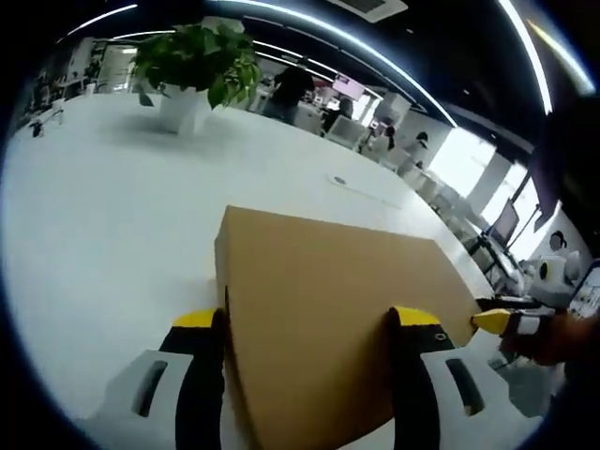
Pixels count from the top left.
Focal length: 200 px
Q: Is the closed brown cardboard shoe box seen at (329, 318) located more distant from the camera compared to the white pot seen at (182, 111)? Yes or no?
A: No.
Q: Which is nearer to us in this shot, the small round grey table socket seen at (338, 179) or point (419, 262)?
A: Point (419, 262).
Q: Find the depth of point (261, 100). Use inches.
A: 107.9 inches.
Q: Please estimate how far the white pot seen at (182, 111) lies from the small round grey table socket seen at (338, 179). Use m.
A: 0.478 meters.
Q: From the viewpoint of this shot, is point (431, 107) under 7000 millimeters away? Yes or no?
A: Yes.
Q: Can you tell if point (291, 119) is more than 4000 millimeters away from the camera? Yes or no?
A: No.
